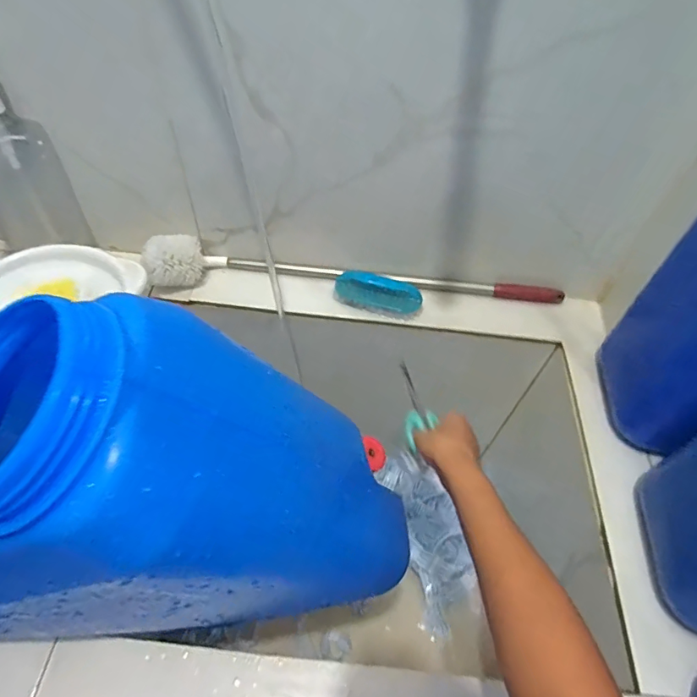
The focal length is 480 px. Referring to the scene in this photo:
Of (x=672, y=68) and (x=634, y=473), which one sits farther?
(x=634, y=473)

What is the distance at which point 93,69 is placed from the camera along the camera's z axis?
23.06 inches

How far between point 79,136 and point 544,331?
68.3 cm

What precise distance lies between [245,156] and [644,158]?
47.8cm

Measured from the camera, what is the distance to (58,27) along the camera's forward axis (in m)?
0.56

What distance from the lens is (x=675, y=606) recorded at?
45.5 cm

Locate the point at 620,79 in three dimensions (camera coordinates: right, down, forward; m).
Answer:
(0.281, -0.279, 0.501)

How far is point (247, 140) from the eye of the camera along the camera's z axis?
59.8 cm

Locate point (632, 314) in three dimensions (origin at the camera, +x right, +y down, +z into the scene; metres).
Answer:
(0.326, -0.039, 0.556)

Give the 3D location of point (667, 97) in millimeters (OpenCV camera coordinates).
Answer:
(335, -263, 508)

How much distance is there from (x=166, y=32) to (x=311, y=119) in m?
0.19

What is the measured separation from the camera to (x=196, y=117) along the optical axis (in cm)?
58.7

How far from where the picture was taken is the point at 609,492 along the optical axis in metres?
0.54

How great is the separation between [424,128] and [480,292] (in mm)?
259

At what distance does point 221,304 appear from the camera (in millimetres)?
704

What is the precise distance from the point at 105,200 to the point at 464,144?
502 millimetres

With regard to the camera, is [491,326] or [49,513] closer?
[49,513]

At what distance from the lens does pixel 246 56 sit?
52.5 cm

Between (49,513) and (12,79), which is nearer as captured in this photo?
(49,513)

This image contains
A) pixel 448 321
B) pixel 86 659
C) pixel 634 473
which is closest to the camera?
pixel 86 659

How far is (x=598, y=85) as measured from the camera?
51.0cm

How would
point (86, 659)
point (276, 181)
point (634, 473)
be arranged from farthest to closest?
point (276, 181), point (634, 473), point (86, 659)

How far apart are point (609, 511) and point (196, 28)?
693 mm
